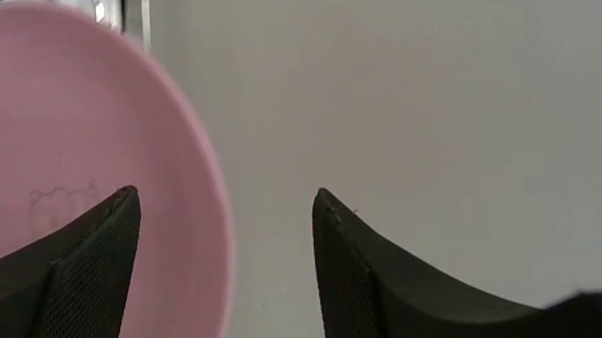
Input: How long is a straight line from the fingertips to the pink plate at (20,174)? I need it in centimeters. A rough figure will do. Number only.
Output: 13
